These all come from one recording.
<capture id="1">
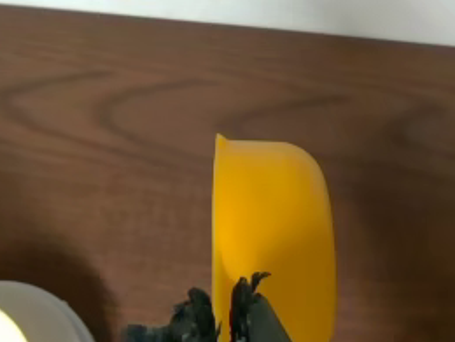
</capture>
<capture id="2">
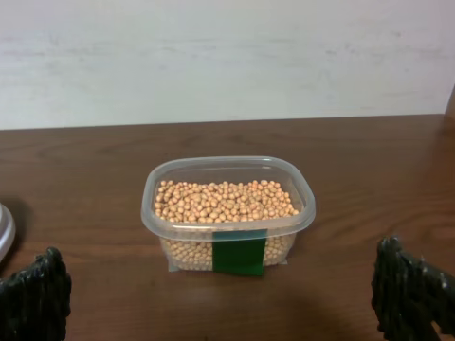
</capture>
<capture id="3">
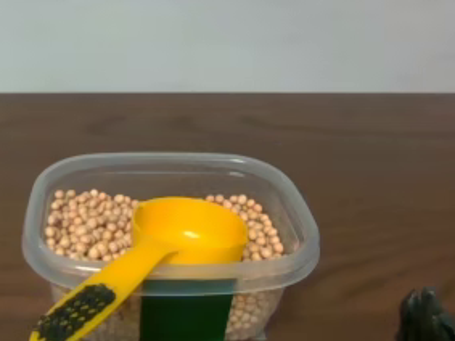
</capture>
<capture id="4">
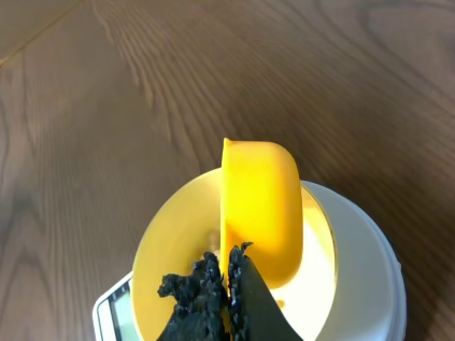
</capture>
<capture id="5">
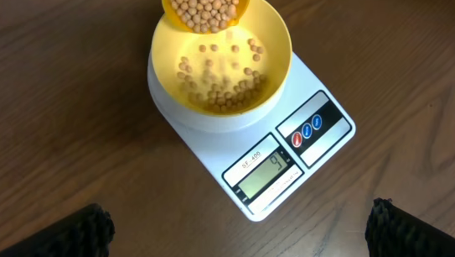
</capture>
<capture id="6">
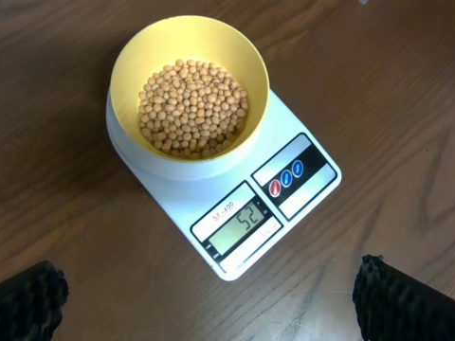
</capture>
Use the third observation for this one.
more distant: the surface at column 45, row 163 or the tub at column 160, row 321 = The surface at column 45, row 163.
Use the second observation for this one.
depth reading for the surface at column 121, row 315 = 26.0 centimetres.
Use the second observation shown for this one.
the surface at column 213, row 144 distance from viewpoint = 53.8 centimetres.
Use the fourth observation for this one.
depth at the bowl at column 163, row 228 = 22.5 centimetres.
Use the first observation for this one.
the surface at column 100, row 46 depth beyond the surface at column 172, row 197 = 6.8 centimetres.
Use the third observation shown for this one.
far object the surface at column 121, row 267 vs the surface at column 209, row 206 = The surface at column 209, row 206.
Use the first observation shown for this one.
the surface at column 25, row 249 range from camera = 41.6 centimetres.
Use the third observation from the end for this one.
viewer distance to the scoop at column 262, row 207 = 12.7 centimetres.
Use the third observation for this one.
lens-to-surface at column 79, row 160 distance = 32.8 centimetres.
